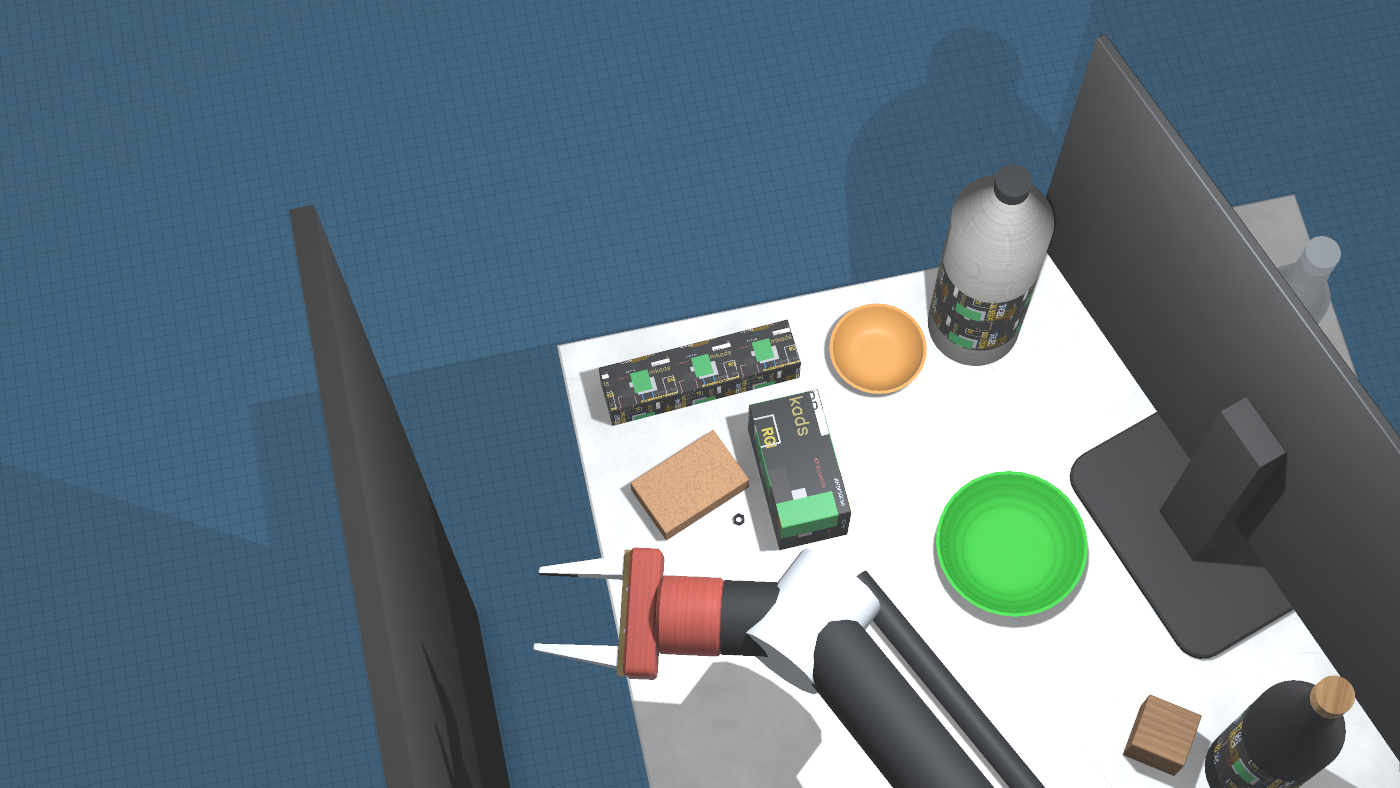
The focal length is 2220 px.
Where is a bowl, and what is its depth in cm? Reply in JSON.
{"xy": [878, 348], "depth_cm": 211.3}
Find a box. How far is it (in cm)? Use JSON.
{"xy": [700, 372], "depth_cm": 206.7}
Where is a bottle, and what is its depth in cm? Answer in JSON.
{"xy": [1282, 736], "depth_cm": 176.8}
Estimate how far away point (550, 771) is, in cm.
288.2
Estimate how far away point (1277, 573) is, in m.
1.933
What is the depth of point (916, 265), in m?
3.126
